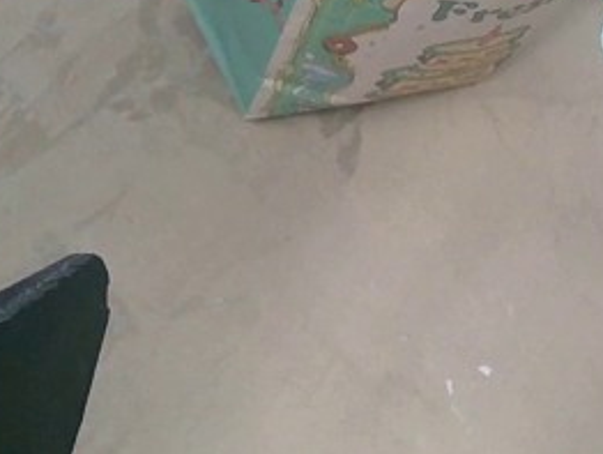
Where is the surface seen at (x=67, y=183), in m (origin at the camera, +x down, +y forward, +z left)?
(-0.028, 0.563, 0.139)

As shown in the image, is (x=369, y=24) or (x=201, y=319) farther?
(x=201, y=319)

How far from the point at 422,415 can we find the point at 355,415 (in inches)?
1.43

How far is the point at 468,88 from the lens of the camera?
0.563 m

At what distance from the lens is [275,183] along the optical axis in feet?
1.813

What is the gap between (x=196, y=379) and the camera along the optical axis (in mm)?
516

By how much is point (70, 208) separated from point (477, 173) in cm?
24.6

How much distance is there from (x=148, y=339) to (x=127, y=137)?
129 mm

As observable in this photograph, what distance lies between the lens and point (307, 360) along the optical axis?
51.4 cm

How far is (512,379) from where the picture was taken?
500 mm

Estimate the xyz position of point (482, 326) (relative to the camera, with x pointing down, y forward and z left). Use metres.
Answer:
(0.056, 0.512, -0.103)

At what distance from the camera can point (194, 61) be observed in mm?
587

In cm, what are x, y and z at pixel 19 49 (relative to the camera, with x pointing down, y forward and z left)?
(-11.7, 60.0, 18.2)

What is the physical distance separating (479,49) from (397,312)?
0.156 m

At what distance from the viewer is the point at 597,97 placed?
0.554 m

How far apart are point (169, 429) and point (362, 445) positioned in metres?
0.104

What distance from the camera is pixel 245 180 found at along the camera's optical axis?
55.4 cm

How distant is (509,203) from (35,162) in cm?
29.0

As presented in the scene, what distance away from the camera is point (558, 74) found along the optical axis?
0.561 m
